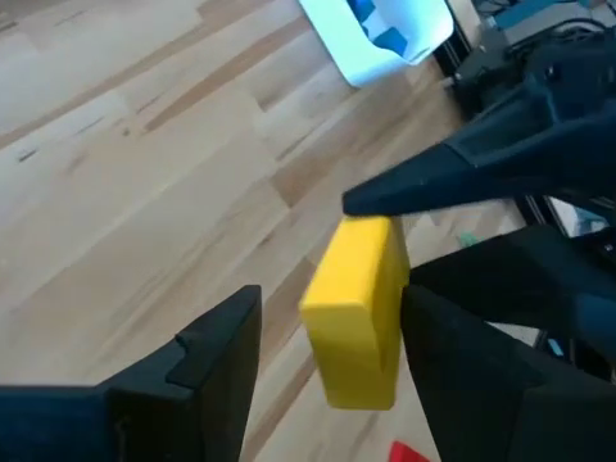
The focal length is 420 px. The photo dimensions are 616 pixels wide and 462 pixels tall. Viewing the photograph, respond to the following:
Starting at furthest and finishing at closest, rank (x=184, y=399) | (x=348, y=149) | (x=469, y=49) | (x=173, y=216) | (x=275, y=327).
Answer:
1. (x=469, y=49)
2. (x=348, y=149)
3. (x=275, y=327)
4. (x=173, y=216)
5. (x=184, y=399)

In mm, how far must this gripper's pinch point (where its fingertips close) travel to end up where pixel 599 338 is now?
79

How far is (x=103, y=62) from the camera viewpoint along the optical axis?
33.1 cm

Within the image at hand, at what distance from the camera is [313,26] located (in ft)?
1.58

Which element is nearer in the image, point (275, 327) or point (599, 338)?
point (599, 338)

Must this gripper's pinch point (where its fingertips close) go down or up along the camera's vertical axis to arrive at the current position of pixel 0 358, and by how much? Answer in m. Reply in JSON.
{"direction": "down", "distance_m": 0.063}

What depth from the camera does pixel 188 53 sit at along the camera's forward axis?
0.38m

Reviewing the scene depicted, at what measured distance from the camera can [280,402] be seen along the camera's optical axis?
15.06 inches

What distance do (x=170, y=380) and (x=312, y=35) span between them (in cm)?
49.0

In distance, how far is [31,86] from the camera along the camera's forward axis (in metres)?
0.30

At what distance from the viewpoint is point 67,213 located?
0.30 metres

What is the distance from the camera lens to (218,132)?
1.270 ft

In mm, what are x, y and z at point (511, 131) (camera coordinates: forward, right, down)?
(124, 60, -29)

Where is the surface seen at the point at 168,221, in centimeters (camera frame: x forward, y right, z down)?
(34.5, -11.7, -0.8)

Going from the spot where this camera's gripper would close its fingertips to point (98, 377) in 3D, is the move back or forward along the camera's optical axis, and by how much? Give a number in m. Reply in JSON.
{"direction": "forward", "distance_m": 0.186}

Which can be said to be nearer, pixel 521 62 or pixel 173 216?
pixel 173 216

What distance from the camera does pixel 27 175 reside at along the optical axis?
288mm

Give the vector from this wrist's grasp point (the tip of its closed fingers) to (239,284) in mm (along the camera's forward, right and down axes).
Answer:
(267, -70, 28)

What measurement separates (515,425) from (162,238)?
12.48 inches

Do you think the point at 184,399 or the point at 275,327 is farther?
the point at 275,327

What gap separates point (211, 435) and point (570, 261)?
0.422 ft

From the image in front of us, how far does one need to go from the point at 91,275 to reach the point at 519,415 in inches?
12.16

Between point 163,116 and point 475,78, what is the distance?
47.8 centimetres

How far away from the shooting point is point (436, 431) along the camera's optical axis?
3.41 inches

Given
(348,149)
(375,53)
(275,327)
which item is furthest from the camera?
(348,149)

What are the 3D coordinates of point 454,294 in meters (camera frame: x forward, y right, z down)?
(0.134, 0.047, 0.020)

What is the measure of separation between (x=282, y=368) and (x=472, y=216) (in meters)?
0.39
